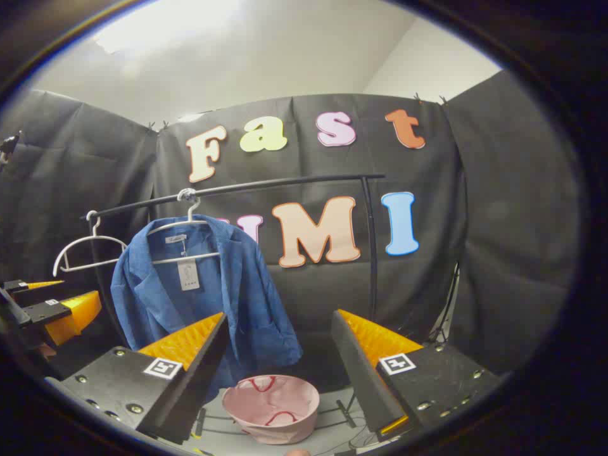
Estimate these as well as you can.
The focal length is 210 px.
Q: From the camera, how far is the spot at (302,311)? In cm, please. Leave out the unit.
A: 84.8
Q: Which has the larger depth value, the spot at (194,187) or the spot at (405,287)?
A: spot at (194,187)
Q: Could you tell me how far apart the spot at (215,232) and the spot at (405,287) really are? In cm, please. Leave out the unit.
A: 82.9
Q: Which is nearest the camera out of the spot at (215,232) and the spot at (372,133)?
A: spot at (215,232)
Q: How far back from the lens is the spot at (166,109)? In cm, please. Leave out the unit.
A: 84.6
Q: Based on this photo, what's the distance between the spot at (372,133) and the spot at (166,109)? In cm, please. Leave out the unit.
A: 123.7
